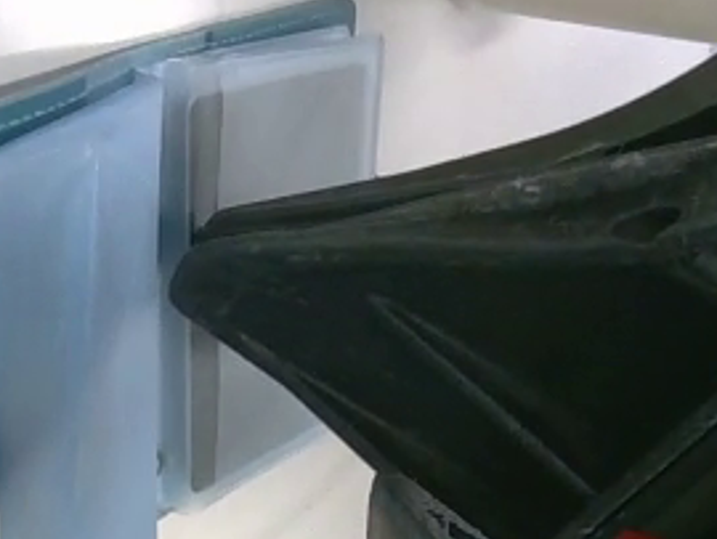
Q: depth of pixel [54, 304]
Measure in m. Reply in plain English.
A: 0.157 m from the camera.
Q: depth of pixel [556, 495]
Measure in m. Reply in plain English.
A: Somewhere near 0.175 m.
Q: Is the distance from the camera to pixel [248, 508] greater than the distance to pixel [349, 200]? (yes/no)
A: yes
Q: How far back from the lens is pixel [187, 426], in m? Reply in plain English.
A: Pixel [187, 426] sits about 0.214 m away.
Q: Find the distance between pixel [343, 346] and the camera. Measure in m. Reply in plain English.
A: It's roughly 0.179 m from the lens.
